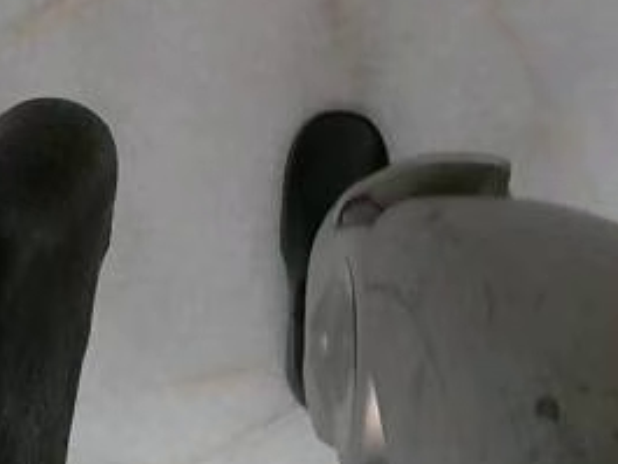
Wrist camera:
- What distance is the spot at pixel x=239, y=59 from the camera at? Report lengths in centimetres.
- Close to 62.2 cm.
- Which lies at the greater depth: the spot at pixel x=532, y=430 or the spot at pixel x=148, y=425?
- the spot at pixel x=148, y=425
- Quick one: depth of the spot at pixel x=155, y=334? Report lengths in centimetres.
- The camera is 64.5 cm from the spot at pixel x=155, y=334.
